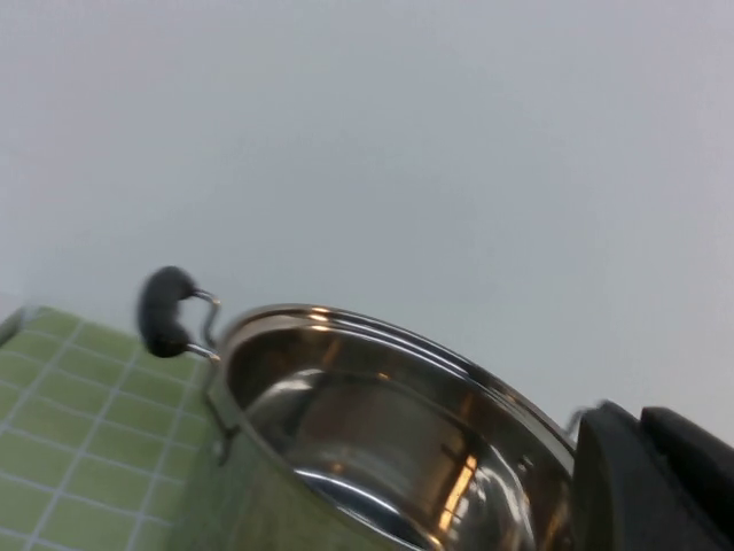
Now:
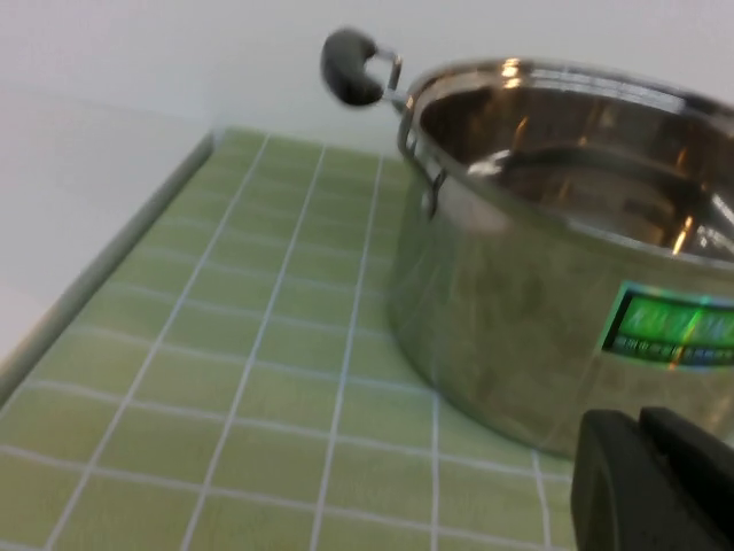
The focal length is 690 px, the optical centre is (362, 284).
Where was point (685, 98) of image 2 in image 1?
[467, 369]
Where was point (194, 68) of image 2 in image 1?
[18, 246]
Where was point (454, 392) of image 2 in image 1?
out of view
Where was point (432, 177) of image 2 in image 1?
[227, 426]
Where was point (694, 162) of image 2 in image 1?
[470, 422]
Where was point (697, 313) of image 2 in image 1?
out of view
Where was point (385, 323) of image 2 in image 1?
out of view
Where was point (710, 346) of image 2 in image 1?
out of view
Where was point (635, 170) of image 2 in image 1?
[422, 420]
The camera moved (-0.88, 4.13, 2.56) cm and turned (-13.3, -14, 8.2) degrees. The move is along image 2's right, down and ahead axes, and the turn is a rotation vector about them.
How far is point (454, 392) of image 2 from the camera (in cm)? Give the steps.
In image 1: out of view, so can't triangulate
Depth by eye: about 34.7 cm
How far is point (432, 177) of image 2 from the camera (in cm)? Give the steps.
In image 1: (227, 426)
Lens distortion: small
With the camera's turn undone = (227, 426) rotated by (13.3, 14, -8.2) degrees = (408, 268)
Parallax in y = 268 - 177 = 91 px
Pixels from centre = 268 - 284 = -16 px
Depth = (focal length * move down - pixels from centre * move ahead) / parallax = (690 * 4.13 - (-16) * 2.56) / 91 = (2849.7 - (-40.96)) / 91 = 2890.66 / 91 = 31.8 cm
